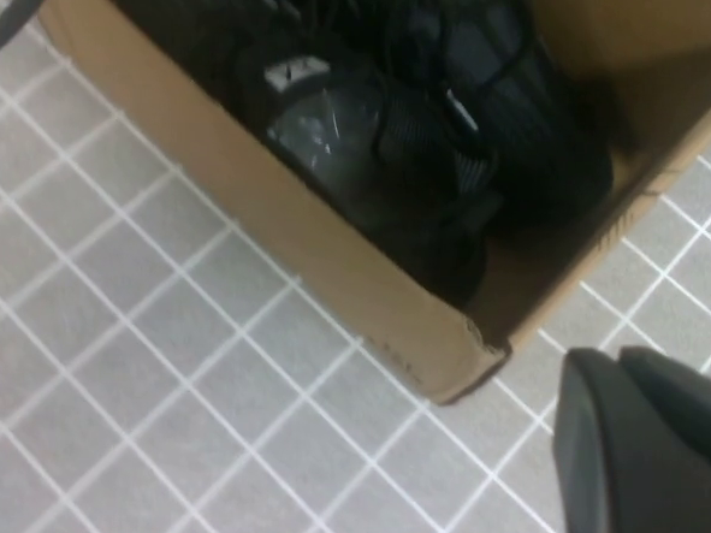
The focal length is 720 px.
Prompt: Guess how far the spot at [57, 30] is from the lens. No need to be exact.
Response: 403 millimetres.

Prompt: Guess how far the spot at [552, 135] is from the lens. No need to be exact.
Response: 392 millimetres.

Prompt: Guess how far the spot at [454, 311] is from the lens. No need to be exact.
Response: 268 millimetres.

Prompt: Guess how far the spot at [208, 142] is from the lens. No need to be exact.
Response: 334 millimetres.

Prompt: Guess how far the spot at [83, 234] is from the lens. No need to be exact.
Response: 396 millimetres.

